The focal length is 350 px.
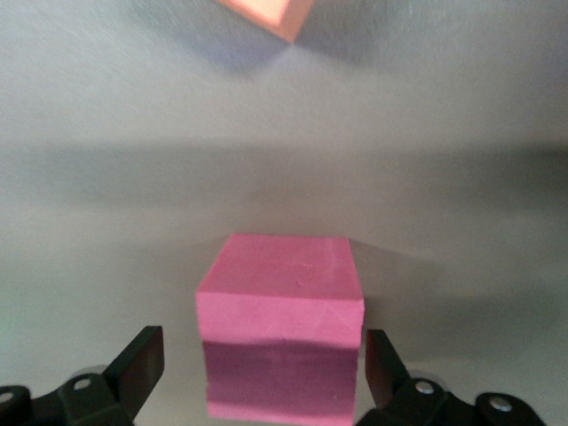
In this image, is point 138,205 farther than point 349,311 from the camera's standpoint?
Yes

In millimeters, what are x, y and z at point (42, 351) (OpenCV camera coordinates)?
(-157, 86, 218)

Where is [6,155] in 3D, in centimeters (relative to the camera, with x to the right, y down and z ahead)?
(-14.1, -3.1, 17.2)

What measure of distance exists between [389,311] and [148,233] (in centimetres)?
13.4

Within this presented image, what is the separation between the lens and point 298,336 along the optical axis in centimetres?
12.3

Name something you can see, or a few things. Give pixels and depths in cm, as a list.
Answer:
- pinkish-red block [280,284]: 12.6 cm
- orange block [267,13]: 10.2 cm

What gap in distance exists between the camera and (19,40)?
152 millimetres

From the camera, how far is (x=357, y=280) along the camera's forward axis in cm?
13.0

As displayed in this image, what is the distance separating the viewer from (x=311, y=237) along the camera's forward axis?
0.561 ft

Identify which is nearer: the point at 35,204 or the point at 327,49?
the point at 327,49

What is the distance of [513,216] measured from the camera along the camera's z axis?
6.24 inches

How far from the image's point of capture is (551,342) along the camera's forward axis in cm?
18.0

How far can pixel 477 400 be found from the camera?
98mm

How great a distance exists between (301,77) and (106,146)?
99 mm

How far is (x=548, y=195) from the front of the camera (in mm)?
153

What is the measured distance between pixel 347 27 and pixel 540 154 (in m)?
0.10

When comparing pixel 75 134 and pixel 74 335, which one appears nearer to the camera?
pixel 75 134

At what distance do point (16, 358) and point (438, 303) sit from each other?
263 mm
